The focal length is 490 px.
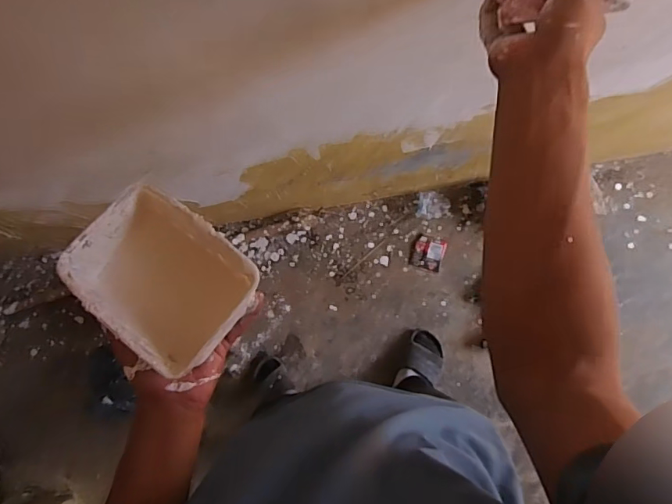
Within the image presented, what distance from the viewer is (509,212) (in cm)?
40.3

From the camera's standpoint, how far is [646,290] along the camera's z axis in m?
1.402

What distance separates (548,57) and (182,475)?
1.493 feet

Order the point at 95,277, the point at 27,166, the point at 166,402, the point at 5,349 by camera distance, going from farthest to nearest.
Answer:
the point at 5,349, the point at 27,166, the point at 95,277, the point at 166,402

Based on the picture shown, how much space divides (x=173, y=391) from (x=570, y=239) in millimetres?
344

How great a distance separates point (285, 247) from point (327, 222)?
5.60 inches

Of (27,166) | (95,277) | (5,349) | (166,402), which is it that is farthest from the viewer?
(5,349)

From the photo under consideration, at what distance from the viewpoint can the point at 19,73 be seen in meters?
0.978

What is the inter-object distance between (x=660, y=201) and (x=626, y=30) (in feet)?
2.809

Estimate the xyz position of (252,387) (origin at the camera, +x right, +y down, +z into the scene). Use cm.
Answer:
(-24.4, 37.9, 136.5)

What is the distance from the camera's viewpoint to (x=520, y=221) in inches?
15.60

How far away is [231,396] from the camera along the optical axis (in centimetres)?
136.3

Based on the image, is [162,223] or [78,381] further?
[78,381]

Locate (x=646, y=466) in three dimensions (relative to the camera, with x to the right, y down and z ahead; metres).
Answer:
(0.796, 0.558, 1.385)

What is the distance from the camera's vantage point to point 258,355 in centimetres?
138.1

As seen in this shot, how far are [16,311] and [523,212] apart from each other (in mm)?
1446

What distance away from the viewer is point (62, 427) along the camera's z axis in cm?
138.8

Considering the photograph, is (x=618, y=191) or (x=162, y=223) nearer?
(x=162, y=223)

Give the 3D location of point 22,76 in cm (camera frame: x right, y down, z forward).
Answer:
(-68.6, -38.2, 98.7)

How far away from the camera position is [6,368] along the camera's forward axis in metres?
1.365

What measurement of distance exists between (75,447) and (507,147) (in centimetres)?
151.9

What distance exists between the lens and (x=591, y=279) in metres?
0.374

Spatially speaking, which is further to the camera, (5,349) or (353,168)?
(5,349)
